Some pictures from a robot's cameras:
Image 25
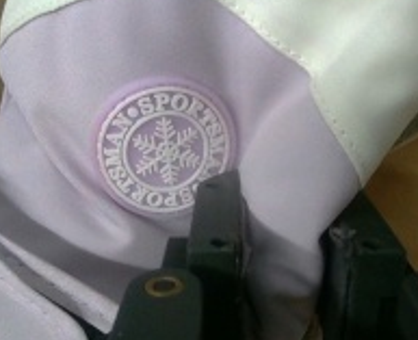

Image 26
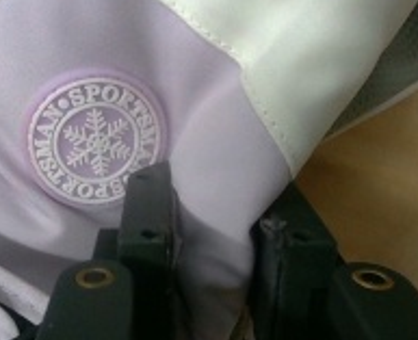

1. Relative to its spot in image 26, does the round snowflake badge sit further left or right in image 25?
right
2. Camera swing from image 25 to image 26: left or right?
right
